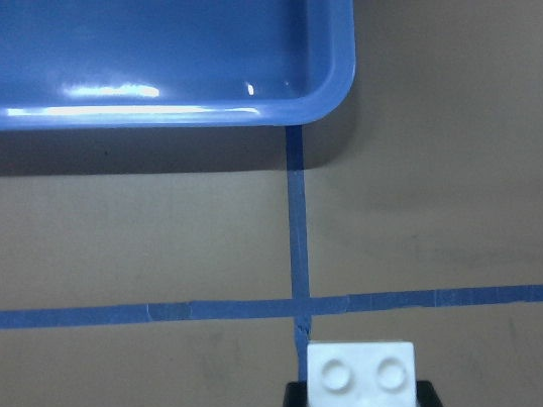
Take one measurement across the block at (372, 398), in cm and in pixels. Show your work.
Physical span ≈ 3.2 cm
Opposite edges: (307, 399), (414, 398)
Span in the image = sqrt((414 - 307)^2 + (399 - 398)^2) = 107 px
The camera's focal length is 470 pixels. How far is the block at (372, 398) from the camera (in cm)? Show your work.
Depth = focal length * physical span / span in the image = 470 * 3.2 / 107 = 14.1 cm
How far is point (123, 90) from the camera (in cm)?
27.9
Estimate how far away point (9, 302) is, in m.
0.257
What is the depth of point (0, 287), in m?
0.258
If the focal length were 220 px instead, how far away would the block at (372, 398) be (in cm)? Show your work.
Depth = focal length * physical span / span in the image = 220 * 3.2 / 107 = 6.6 cm
